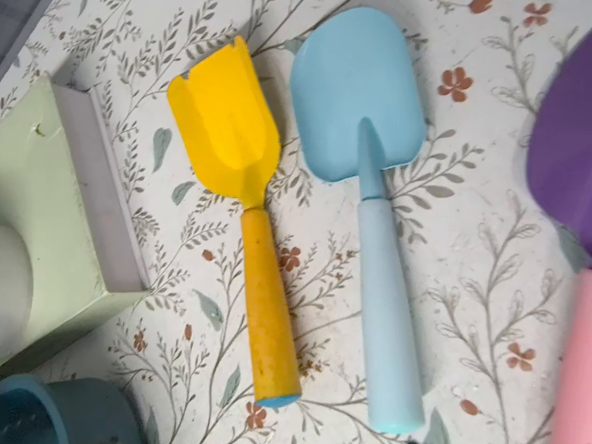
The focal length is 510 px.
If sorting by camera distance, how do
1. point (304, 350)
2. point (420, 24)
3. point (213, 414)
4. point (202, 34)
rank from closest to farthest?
point (420, 24) → point (304, 350) → point (213, 414) → point (202, 34)

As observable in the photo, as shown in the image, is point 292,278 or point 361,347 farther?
point 292,278

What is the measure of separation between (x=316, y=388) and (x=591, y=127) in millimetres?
182

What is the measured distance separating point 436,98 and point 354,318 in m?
0.118

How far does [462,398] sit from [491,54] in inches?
6.16

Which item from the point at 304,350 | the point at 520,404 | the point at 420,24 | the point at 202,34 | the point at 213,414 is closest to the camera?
the point at 520,404

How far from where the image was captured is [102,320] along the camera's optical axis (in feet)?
1.243

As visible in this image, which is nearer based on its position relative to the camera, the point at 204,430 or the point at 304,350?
the point at 304,350

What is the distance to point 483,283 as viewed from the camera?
0.251 metres

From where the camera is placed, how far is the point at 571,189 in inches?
8.38

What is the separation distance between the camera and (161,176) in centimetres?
36.7

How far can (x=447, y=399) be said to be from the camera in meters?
0.258

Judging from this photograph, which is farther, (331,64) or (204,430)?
(204,430)

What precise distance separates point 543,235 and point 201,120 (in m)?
0.208

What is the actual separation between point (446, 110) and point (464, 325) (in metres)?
0.100

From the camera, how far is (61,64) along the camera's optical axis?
0.442 metres

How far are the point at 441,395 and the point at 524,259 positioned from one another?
0.242 feet

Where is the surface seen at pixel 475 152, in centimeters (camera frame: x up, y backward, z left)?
(3.3, -25.5, -8.7)

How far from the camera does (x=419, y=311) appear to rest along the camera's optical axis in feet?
0.875

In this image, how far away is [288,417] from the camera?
11.88 inches

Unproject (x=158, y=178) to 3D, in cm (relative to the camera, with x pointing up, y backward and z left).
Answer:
(3.1, -36.8, 10.3)

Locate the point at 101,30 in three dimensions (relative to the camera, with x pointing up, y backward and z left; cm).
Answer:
(15.2, -41.4, 16.6)

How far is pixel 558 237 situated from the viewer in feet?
0.774
